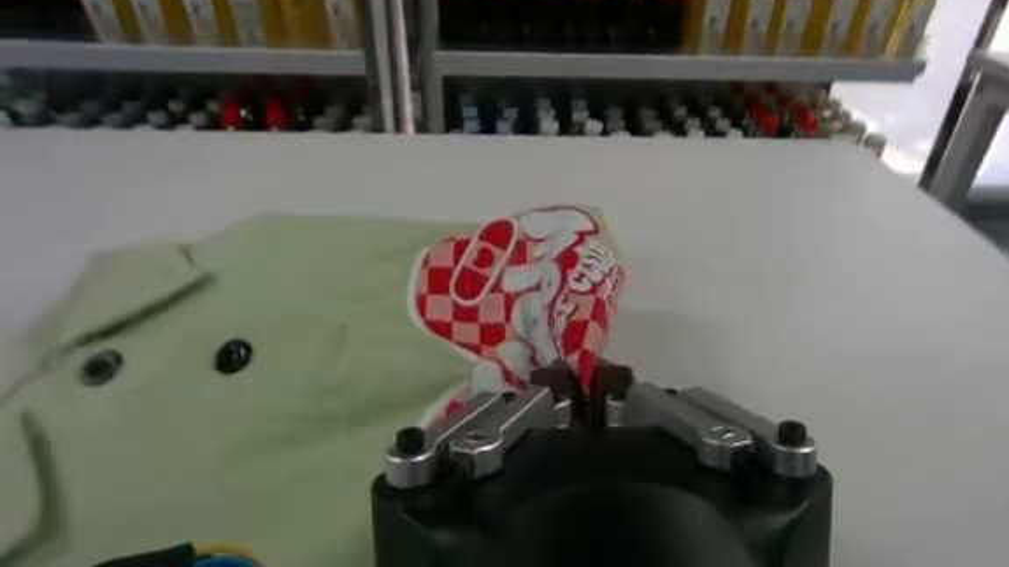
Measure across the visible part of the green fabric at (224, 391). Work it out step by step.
True size ≈ 18.7 cm
Edges: (16, 391), (451, 391)
Apparent size = 451 − 16 = 435 px
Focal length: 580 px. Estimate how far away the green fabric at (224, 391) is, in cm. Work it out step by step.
Distance from the camera = focal length × true size / apparent size = 580 × 18.7 / 435 = 24.9 cm
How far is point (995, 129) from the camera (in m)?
0.926
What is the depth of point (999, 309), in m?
0.340
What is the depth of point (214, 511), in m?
0.211
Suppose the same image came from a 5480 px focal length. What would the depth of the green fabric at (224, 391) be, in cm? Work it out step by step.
Distance from the camera = focal length × true size / apparent size = 5480 × 18.7 / 435 = 235.6 cm
